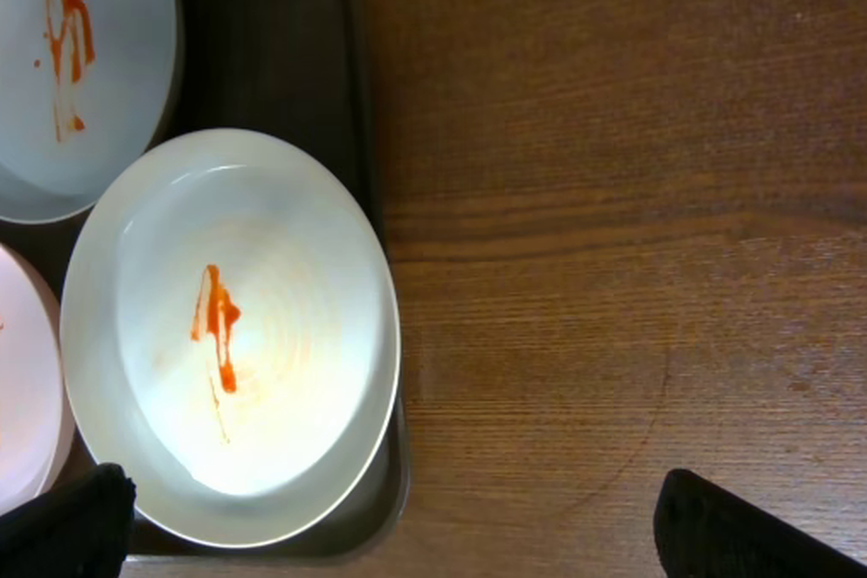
wrist-cam TCP alignment to the black tray at pixel (277, 80) (m; count left and up as positive):
+0.058, +0.054
the black tray at pixel (277, 80) approach depth from the fingertips (m):
0.221
